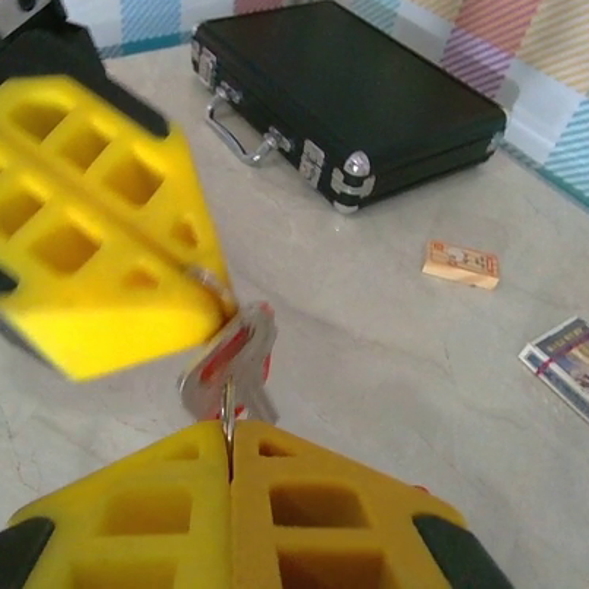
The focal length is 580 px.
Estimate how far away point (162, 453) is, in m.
0.08
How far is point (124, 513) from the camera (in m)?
0.07
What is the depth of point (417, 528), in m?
0.06
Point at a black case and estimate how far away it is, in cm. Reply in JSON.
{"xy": [371, 122], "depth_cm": 52.2}
